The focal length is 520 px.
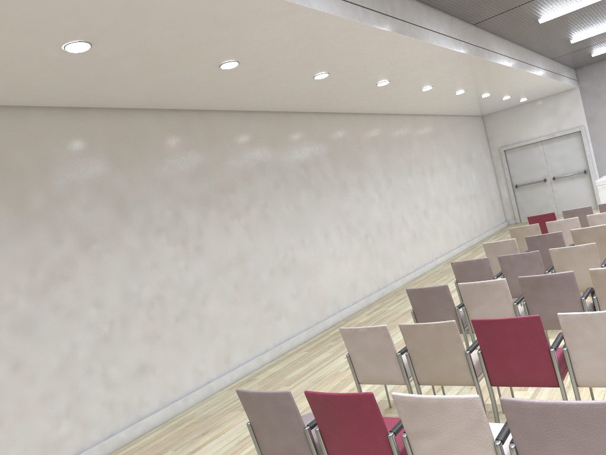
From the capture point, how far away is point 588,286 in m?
5.42

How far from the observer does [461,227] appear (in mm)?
13493

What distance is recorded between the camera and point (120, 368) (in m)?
5.48

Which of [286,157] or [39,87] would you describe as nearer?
[39,87]

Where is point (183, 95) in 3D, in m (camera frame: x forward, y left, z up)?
(6.04, 1.38, 1.53)

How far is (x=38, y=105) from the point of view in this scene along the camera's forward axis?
5174 mm

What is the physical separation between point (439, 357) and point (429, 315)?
1.39m

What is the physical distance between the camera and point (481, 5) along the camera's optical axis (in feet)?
22.9

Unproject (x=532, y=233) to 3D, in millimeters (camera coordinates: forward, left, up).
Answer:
(7964, -3489, -87)

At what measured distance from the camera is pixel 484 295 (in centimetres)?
476

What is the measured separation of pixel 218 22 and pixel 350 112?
20.0 ft

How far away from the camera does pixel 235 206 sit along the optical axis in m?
7.20

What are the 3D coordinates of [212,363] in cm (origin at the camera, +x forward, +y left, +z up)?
(643, 111, -166)

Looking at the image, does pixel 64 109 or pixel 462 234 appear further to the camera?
pixel 462 234

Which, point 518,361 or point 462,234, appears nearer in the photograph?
point 518,361

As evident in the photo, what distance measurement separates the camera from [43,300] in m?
4.98

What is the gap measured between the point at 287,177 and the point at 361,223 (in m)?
2.12

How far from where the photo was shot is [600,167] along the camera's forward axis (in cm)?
1473

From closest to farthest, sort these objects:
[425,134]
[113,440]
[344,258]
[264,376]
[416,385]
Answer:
1. [416,385]
2. [113,440]
3. [264,376]
4. [344,258]
5. [425,134]

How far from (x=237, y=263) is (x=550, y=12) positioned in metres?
6.18

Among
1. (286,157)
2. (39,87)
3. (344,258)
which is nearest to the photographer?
(39,87)

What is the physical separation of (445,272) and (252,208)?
5.08 metres

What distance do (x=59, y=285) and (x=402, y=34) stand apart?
4423 millimetres
